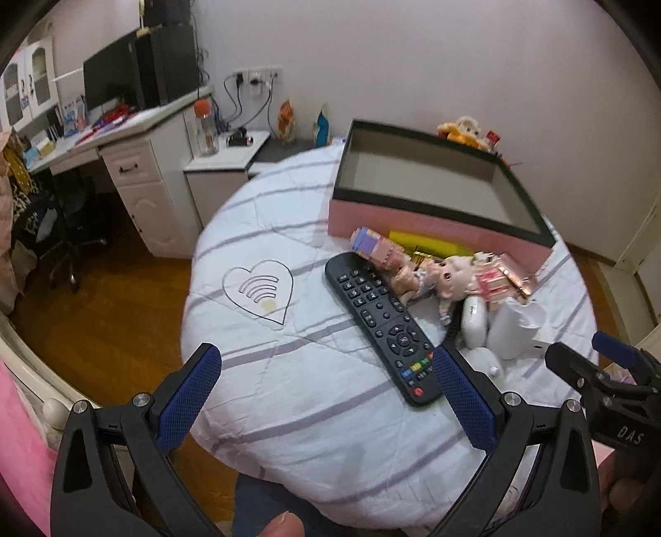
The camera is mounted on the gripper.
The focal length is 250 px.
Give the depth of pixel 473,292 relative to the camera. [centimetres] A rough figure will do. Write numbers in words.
nineteen centimetres
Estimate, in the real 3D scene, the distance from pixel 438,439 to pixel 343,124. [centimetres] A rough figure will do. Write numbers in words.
one hundred twenty-seven centimetres
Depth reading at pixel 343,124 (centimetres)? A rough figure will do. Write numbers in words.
one hundred nine centimetres
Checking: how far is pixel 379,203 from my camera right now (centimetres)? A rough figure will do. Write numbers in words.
twenty-three centimetres
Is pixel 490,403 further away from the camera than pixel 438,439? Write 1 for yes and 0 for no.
0
